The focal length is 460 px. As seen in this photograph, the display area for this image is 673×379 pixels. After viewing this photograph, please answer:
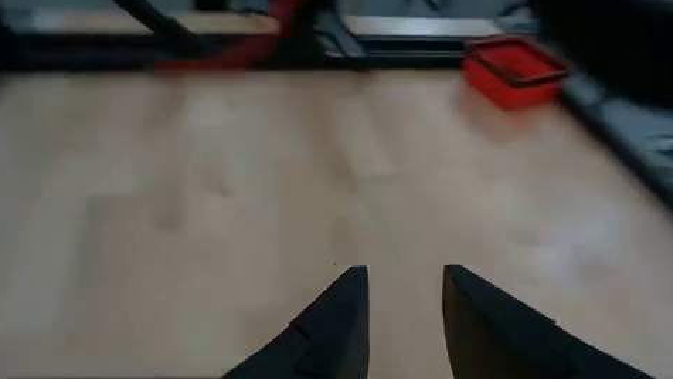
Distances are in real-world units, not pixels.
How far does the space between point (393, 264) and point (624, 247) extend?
0.246 metres

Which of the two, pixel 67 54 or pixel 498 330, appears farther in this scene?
pixel 67 54

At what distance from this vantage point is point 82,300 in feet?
1.165

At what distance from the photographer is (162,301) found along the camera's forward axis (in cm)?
36.0

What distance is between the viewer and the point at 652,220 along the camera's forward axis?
485 mm

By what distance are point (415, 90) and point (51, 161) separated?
442 millimetres

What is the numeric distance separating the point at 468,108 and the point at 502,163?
118 mm

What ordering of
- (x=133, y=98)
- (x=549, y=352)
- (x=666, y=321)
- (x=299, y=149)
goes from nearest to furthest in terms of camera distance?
(x=549, y=352)
(x=666, y=321)
(x=299, y=149)
(x=133, y=98)

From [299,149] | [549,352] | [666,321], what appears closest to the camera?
[549,352]

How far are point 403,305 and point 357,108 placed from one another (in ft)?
0.972

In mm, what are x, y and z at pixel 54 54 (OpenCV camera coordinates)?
(-346, -165, 590)

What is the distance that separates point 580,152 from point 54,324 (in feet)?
1.905

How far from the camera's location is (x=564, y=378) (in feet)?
0.181

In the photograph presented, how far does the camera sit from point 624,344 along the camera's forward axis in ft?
1.197

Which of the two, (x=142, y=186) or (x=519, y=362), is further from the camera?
(x=142, y=186)

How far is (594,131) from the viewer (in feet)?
1.980

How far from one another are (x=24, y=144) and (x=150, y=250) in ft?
0.673

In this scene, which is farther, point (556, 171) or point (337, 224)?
point (556, 171)

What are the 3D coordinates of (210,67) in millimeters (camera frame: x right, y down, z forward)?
(-167, -162, 629)

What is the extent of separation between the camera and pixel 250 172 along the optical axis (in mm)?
483

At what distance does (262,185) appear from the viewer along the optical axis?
470mm

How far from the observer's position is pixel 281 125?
550 mm

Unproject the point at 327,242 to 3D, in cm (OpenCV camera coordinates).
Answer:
(-0.7, 4.8, 42.1)
